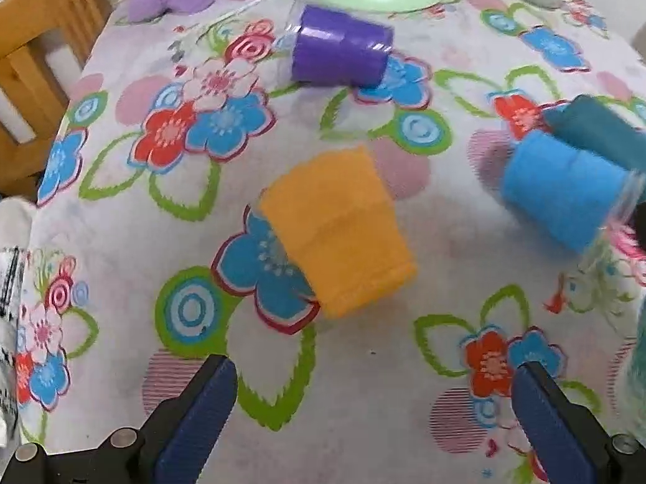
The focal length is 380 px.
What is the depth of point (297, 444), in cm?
18.4
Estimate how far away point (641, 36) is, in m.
0.613
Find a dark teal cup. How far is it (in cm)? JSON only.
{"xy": [610, 137], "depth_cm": 23.2}
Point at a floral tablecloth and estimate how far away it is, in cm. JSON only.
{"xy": [429, 268], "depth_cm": 23.2}
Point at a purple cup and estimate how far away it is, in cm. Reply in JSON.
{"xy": [339, 45], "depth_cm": 24.8}
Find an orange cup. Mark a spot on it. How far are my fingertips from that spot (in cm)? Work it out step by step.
Where the fingertips would meet: pixel (370, 354), depth ≈ 13.1 cm
Orange cup: pixel (337, 224), depth ≈ 17.5 cm
Ahead = object depth − fingertip depth = 17.5 − 13.1 = 4.4 cm
Right of the fingertips ≈ -1.6 cm
Down from the fingertips ≈ -4.9 cm
Straight-line distance = √(ahead² + right² + down²) = √(4.4² + (-1.6)² + (-4.9)²) = 6.8 cm
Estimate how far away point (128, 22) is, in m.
0.339
